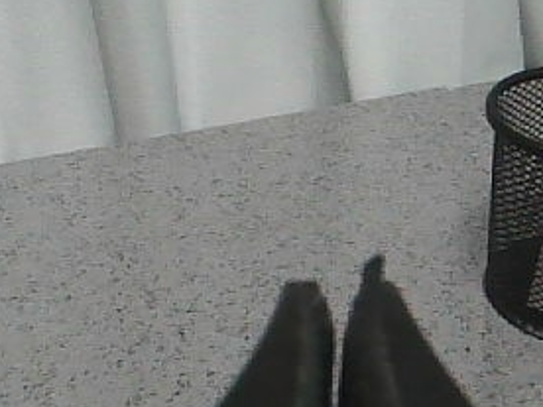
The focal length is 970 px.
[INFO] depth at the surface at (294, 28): 59.7 cm.
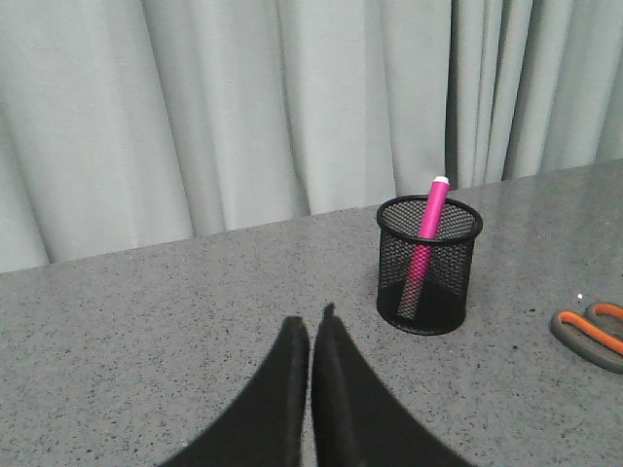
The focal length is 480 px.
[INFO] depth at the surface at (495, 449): 31.8 cm.
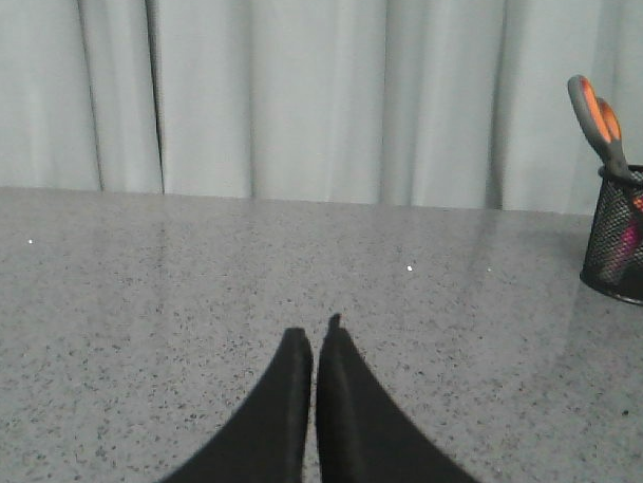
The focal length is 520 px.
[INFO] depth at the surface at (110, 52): 56.0 cm.
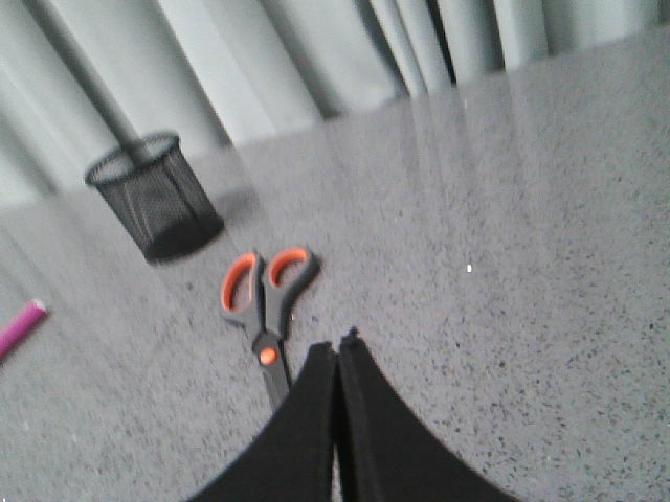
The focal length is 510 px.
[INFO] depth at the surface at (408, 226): 39.4 cm.
